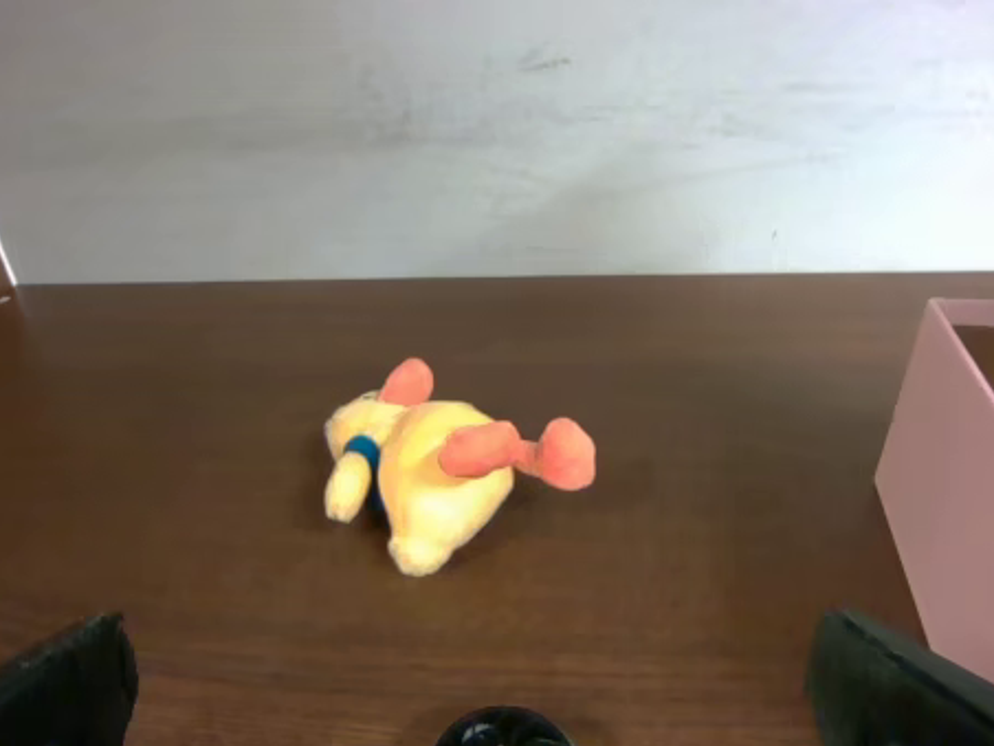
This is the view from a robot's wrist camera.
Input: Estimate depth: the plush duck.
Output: About 321 mm
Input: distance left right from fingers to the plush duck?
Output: Left by 24 mm
